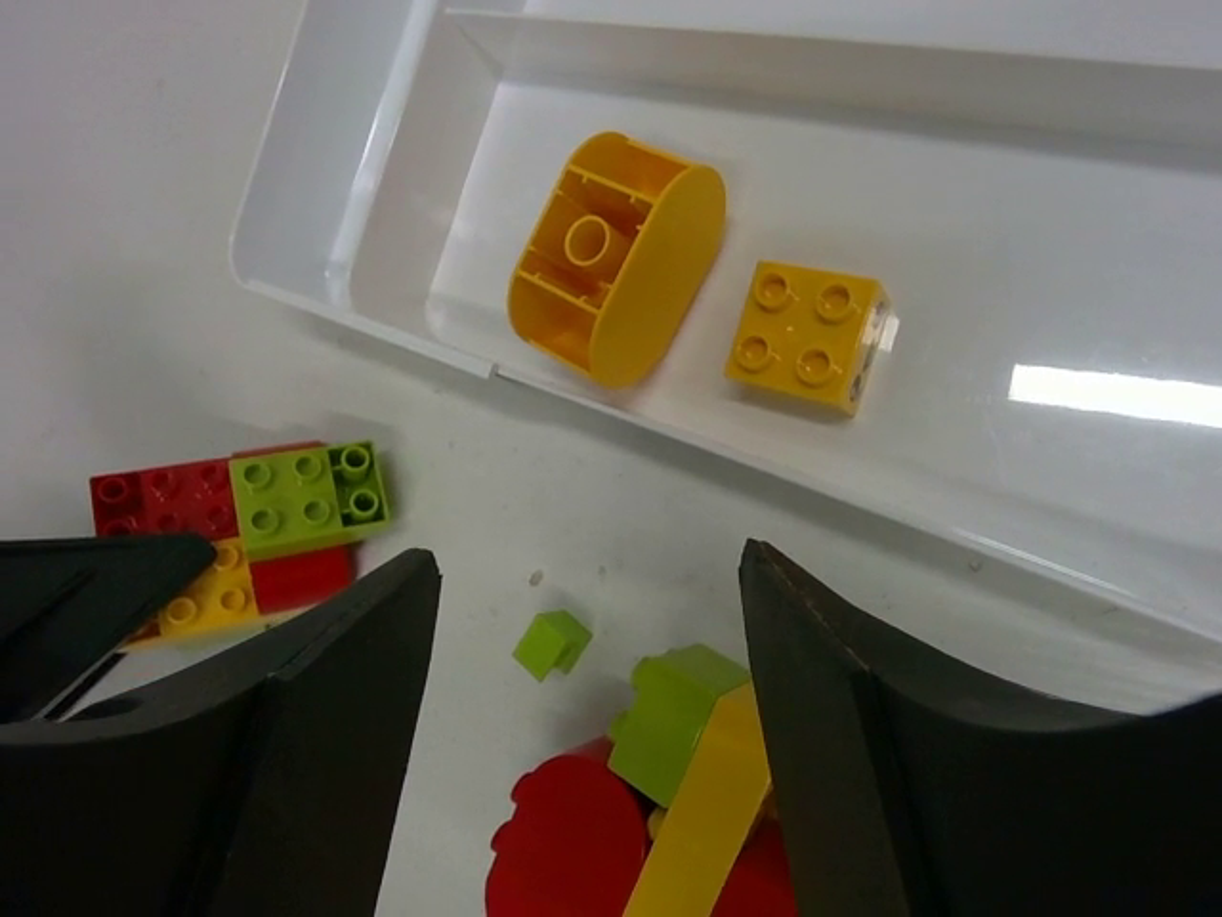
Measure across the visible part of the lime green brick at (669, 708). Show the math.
Physical span: about 4.1 cm
Endpoints: (625, 781), (707, 648)
Span in the image = sqrt((707 - 625)^2 + (781 - 648)^2) = 156 px
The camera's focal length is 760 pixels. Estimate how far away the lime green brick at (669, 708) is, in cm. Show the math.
Depth = focal length * physical span / span in the image = 760 * 4.1 / 156 = 20.0 cm
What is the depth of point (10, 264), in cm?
44.2
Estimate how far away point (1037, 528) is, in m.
0.176
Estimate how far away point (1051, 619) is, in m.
0.174
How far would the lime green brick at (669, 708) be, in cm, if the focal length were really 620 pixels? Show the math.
Depth = focal length * physical span / span in the image = 620 * 4.1 / 156 = 16.3 cm
